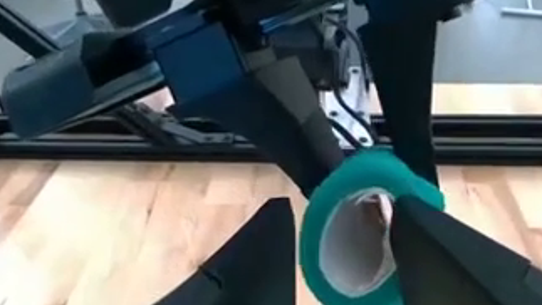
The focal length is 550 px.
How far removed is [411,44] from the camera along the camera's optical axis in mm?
144

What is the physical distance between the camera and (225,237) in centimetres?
51.3

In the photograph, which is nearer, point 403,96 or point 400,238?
point 400,238

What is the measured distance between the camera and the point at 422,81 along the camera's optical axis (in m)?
0.147

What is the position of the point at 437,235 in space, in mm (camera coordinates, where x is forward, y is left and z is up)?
(82, -25, -13)

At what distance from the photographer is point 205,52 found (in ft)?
0.484

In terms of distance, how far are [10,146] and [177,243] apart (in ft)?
0.888

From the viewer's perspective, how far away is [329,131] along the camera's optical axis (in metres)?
0.177

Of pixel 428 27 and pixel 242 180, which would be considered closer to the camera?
pixel 428 27

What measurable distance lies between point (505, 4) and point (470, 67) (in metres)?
0.939

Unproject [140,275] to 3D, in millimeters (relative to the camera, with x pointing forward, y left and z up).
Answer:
(476, 113, -107)

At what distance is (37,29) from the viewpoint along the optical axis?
1.852ft

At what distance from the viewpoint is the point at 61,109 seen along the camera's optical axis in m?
0.158

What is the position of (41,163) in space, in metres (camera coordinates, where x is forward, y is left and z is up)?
(0.630, 0.265, -0.012)

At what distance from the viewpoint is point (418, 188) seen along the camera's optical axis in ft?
0.388

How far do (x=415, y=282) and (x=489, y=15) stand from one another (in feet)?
10.689

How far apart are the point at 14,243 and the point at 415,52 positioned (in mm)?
483

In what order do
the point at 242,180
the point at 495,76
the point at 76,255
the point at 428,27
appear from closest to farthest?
the point at 428,27, the point at 76,255, the point at 242,180, the point at 495,76

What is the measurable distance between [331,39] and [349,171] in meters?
0.418

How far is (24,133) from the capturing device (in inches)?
6.40

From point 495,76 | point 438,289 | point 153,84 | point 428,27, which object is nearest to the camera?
point 438,289

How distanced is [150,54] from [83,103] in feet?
0.079

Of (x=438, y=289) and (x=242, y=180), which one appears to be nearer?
(x=438, y=289)
